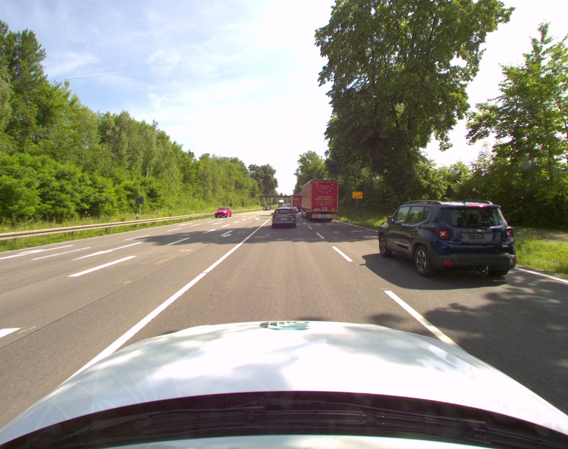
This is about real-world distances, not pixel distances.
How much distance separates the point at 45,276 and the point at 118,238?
438 inches

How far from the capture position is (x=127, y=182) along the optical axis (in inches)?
1369

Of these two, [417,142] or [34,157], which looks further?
[34,157]

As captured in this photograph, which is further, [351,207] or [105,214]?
[351,207]

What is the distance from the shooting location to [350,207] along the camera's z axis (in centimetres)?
4484

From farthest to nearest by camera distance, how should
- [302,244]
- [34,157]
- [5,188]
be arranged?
1. [34,157]
2. [5,188]
3. [302,244]

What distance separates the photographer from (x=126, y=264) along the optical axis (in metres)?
8.93

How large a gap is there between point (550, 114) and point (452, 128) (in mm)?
6083

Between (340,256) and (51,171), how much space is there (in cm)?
2633

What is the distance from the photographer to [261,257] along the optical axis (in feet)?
30.9

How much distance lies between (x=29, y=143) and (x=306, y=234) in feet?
95.2

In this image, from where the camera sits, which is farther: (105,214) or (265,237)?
(105,214)

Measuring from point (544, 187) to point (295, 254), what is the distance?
41.8ft

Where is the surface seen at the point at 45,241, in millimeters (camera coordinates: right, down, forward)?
(-12941, 890, 16613)

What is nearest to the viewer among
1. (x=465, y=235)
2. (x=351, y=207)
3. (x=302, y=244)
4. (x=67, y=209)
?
(x=465, y=235)

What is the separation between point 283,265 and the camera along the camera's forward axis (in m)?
8.17

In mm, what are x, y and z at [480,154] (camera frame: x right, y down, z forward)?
(14077, -4957, 21847)

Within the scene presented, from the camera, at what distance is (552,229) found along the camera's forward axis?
1605 centimetres

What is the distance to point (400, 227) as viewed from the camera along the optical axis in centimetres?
781

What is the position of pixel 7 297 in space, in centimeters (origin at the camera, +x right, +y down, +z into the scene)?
(-523, 136, 586)

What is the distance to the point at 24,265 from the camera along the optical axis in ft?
31.5

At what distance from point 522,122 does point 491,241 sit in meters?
15.6

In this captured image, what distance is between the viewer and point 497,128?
1797cm
